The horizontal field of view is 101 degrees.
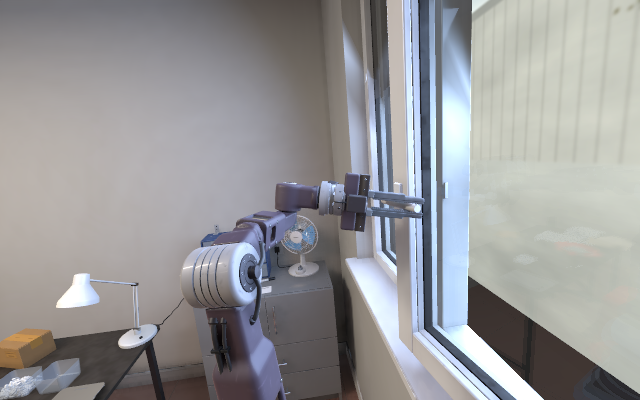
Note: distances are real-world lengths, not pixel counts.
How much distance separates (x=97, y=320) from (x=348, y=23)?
2451 mm

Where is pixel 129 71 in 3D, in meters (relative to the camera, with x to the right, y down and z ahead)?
(-1.169, -0.788, 1.630)

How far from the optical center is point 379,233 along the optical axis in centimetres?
130.6

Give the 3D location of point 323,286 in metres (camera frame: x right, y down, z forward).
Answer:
(0.021, 0.516, 1.585)

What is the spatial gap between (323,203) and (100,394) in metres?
1.288

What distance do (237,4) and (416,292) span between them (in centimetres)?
188.1

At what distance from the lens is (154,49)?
162.4 cm

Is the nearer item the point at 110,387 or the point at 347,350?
the point at 110,387

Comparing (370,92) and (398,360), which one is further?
(370,92)

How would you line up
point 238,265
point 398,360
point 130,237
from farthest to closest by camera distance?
point 130,237, point 398,360, point 238,265

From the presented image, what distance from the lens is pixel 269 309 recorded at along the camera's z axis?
1538 mm

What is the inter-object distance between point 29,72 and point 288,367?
2345 mm

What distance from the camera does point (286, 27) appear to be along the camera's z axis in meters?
1.678

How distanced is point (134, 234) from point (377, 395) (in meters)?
1.758

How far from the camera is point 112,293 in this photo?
1.851 meters

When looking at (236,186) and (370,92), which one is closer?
(370,92)

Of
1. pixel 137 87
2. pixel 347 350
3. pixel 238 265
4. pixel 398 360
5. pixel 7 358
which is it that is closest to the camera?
pixel 238 265

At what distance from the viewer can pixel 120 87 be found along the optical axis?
1640mm

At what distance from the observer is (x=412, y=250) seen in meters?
0.625

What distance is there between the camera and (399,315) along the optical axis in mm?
708

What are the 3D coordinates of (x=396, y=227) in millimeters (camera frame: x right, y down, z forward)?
(191, 69, 663)

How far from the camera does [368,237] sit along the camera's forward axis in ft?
4.454

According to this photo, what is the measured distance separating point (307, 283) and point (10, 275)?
1978 mm
